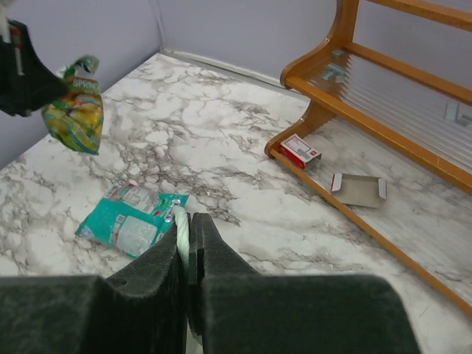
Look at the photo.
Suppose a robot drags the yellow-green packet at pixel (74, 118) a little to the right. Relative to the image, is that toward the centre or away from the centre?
toward the centre
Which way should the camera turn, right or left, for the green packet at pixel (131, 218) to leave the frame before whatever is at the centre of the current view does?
right
